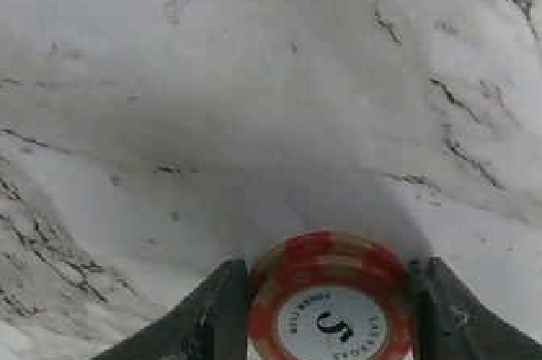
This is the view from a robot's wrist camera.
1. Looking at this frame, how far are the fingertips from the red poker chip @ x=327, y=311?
The red poker chip @ x=327, y=311 is 0.9 cm away.
